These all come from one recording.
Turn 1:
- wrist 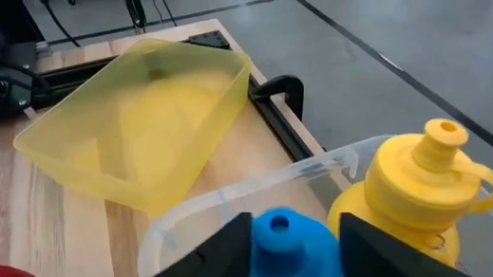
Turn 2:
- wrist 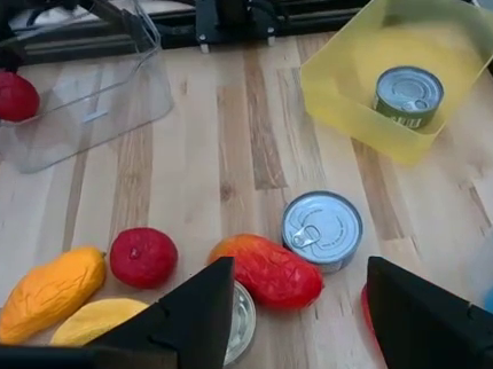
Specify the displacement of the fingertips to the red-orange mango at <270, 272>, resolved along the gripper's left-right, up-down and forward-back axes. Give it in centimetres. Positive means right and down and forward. [-0.6, 12.5, 21.4]
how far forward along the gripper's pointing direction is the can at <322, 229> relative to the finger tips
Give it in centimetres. 27.0
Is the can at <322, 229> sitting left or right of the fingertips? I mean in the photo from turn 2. right
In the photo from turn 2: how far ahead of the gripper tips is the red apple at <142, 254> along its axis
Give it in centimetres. 23.2
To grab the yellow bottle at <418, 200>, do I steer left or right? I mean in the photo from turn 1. right
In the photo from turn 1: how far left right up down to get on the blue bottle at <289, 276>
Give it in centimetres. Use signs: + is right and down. [-0.3, 0.7]
